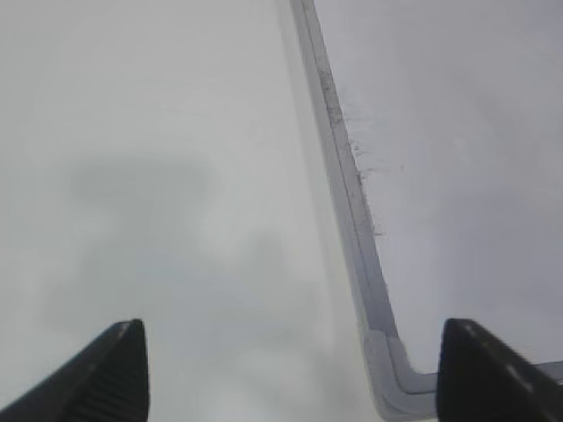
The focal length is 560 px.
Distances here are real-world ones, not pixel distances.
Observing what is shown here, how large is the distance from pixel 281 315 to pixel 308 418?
0.061m

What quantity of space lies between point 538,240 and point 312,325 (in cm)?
15.4

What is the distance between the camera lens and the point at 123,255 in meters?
0.361

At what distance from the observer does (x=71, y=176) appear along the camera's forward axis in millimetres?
397

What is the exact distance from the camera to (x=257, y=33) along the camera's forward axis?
483 mm

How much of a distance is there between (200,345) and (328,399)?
7.9 centimetres

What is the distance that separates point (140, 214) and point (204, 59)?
0.517ft

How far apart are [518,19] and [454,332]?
44.4 centimetres

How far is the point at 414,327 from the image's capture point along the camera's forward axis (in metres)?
0.324

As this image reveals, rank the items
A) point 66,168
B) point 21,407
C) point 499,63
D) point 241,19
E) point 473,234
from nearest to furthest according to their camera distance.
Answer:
point 21,407 < point 473,234 < point 66,168 < point 499,63 < point 241,19

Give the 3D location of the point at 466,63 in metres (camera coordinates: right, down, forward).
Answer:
(0.147, -0.117, 0.447)

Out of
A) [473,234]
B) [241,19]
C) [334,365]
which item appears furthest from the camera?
[241,19]

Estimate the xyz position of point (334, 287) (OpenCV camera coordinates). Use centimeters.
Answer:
(3.3, 4.7, 34.7)

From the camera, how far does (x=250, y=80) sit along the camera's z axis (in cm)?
45.1

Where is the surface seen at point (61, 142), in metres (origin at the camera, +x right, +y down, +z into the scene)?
(-0.162, -0.050, 0.416)

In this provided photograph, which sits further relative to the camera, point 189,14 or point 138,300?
point 189,14

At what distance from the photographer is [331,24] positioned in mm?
475

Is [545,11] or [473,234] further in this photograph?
[545,11]

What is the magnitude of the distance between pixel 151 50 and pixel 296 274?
243mm

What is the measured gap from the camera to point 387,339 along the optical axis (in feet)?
1.039

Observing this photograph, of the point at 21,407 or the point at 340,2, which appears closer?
the point at 21,407

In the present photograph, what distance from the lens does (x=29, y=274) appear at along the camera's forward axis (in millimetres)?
353

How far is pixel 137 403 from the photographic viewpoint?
4.42 inches
